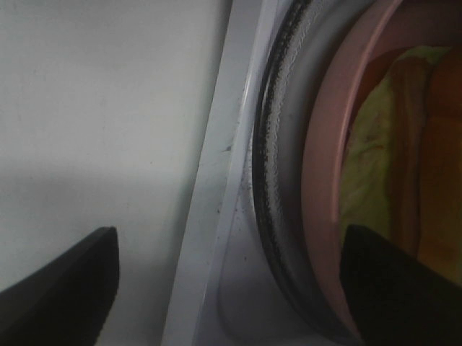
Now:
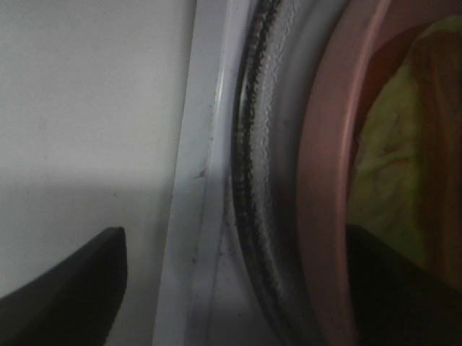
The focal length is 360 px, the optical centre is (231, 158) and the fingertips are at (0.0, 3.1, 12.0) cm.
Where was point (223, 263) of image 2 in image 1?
[237, 217]
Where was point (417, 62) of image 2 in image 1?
[394, 77]
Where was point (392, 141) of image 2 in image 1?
[373, 132]
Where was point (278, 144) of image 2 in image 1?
[284, 131]
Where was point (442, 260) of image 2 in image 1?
[399, 223]
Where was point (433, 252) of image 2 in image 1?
[392, 217]
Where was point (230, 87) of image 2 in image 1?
[255, 85]
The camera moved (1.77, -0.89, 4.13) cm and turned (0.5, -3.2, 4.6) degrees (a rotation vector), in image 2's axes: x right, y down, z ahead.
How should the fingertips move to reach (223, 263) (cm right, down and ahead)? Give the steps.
Match in image 1: (237, 217)
Lens distortion: small
Corrected for the turn = (237, 217) rotated by (-0.5, 3.2, -4.6) degrees = (262, 219)
Parallax in y = 219 - 263 = -44 px
Pixels from centre = 219 - 158 = 61 px
Depth = (focal length * move down - pixels from centre * move ahead) / parallax = (360 * (-0.89) - 61 * 4.13) / (-44) = (-320.4 - 251.93) / (-44) = -572.33 / (-44) = 13.0 cm
Right of the camera = (x - centre x) * depth / focal length = (223 - 231) * 13.0 / 360 = -0.3 cm
Down from the camera = (y - centre y) * depth / focal length = (263 - 158) * 13.0 / 360 = 3.8 cm
From the fingertips = (right, down, depth) - fingertips = (-0.3, 3.8, 13.0) - (0.0, 3.1, 12.0) = (-0.3, 0.7, 1.0) cm
Is that point where the fingertips would close? maybe
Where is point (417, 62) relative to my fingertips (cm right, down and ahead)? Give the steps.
Match in image 1: (394, 77)
Lens distortion: small
Corrected for the turn = (394, 77) rotated by (-0.5, 3.2, -4.6) degrees = (411, 64)
Parallax in x = 411 - 417 = -6 px, too small to triangulate
Depth ≈ 13.8 cm
Right of the camera = (x - centre x) * depth / focal length = (417 - 231) * 13.8 / 360 = 7.1 cm
Down from the camera = (y - centre y) * depth / focal length = (62 - 158) * 13.8 / 360 = -3.7 cm
From the fingertips = (right, down, depth) - fingertips = (7.1, -3.7, 13.8) - (0.0, 3.1, 12.0) = (7.1, -6.8, 1.8) cm
Is that point where the fingertips would close? no
